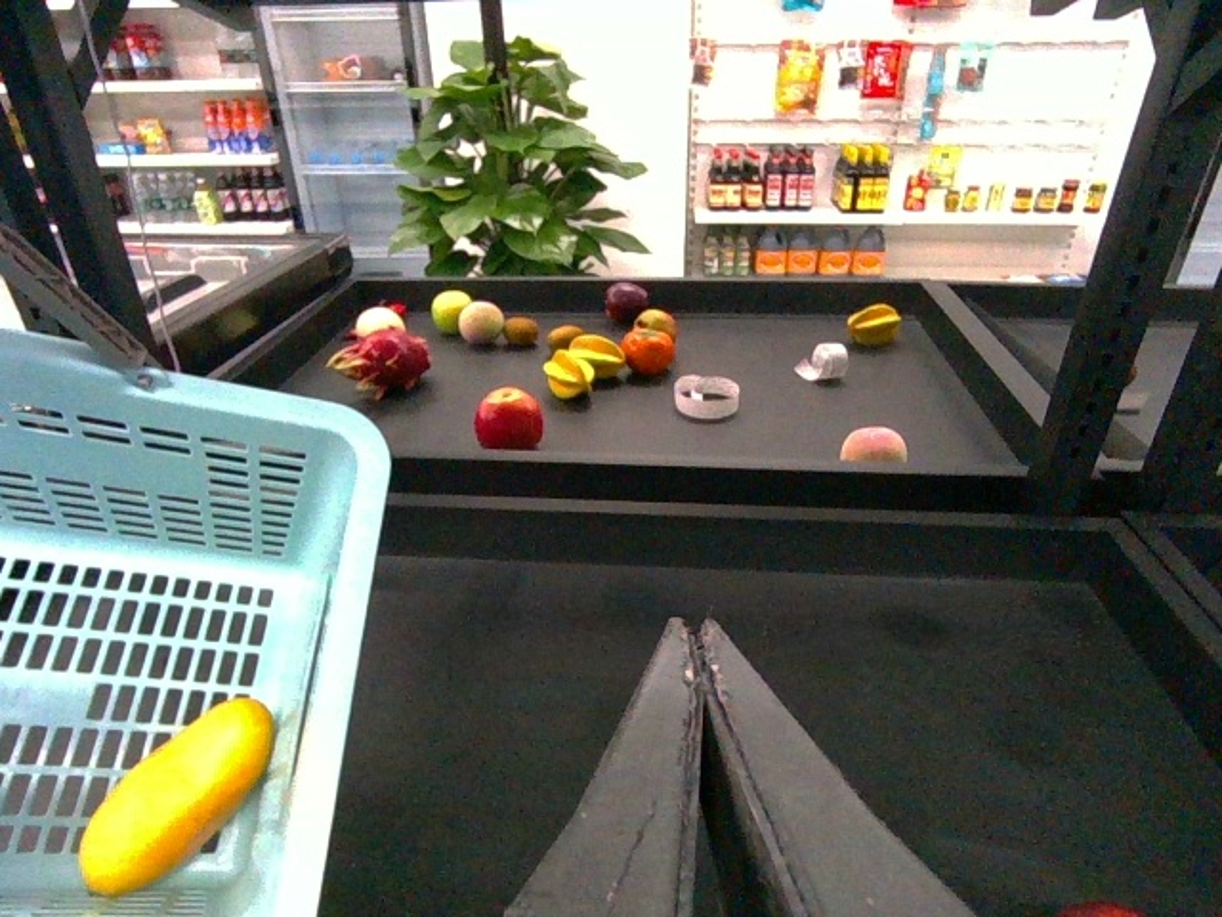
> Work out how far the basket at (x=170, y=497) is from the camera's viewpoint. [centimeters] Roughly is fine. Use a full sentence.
The range from the camera to the basket at (x=170, y=497) is 46 cm.
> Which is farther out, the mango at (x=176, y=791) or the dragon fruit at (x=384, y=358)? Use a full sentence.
Of the mango at (x=176, y=791) and the dragon fruit at (x=384, y=358), the one with the larger depth is the dragon fruit.
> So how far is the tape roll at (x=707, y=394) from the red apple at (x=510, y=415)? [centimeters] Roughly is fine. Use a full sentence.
The direct distance between the tape roll at (x=707, y=394) and the red apple at (x=510, y=415) works out to 32 cm.
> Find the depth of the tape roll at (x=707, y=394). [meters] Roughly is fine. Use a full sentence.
The tape roll at (x=707, y=394) appears at a camera distance of 1.17 m.
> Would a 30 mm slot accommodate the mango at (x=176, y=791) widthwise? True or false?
False
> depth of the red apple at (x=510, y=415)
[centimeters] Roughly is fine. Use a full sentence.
The estimated depth of the red apple at (x=510, y=415) from the camera is 102 cm.
